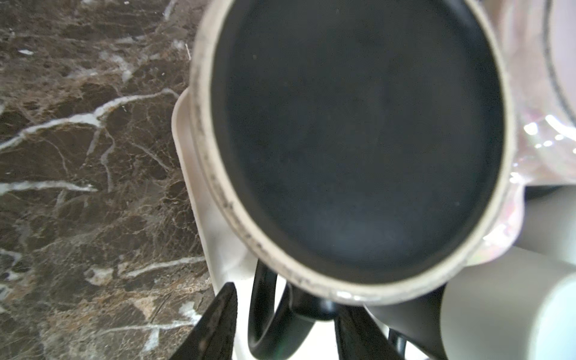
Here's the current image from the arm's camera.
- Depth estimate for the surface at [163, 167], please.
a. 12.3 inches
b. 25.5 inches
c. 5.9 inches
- c
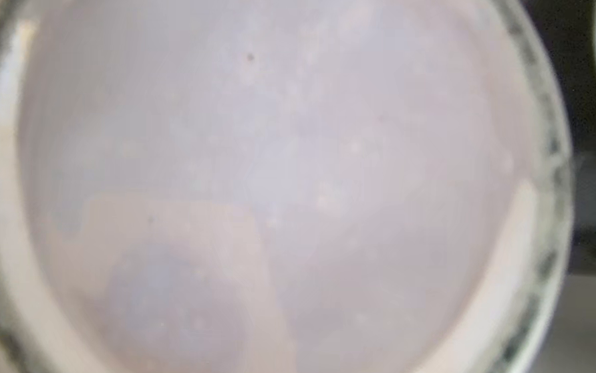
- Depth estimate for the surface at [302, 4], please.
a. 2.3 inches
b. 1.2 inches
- a
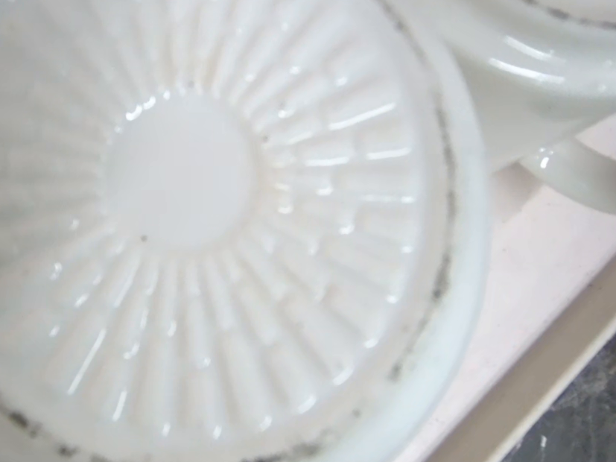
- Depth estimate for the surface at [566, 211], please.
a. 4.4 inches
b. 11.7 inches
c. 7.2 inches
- c
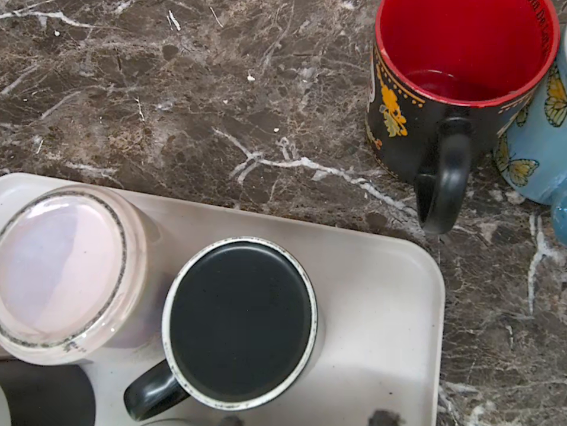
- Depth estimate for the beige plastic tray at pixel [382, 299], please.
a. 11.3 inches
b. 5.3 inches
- a
